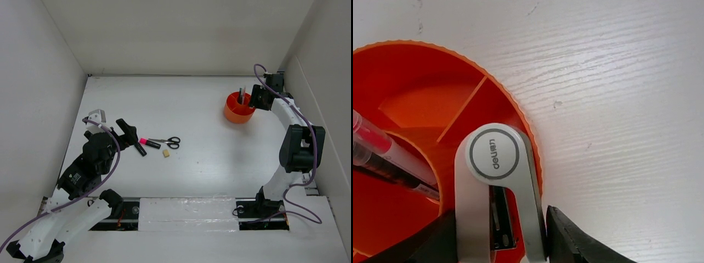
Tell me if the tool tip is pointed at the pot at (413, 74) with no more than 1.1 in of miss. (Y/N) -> N
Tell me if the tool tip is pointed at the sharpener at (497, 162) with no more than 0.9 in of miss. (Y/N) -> N
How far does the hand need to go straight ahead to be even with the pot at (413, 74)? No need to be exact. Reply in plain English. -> About 4 in.
